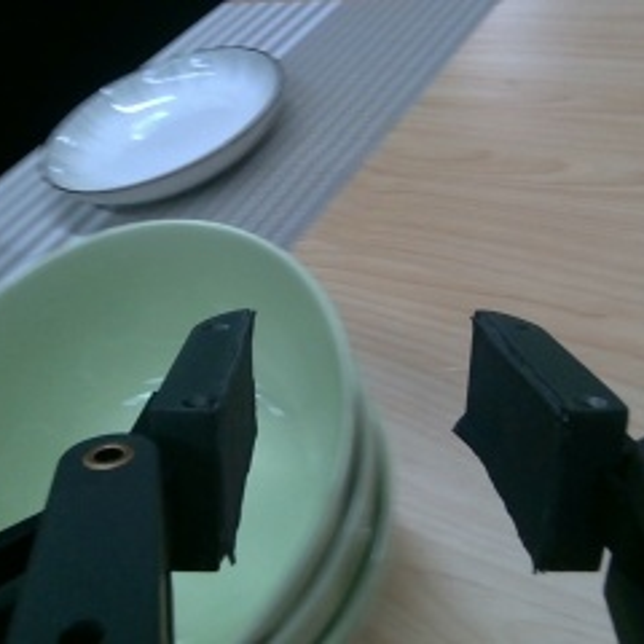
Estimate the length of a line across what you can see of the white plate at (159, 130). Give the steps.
True size: about 17.4 cm
Edge pixels: (54, 184), (280, 71)
Apparent size = sqrt((280 - 54)^2 + (184 - 71)^2) = 253 px
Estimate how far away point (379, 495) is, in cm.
14.7
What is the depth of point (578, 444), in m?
0.07
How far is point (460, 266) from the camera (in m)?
0.28
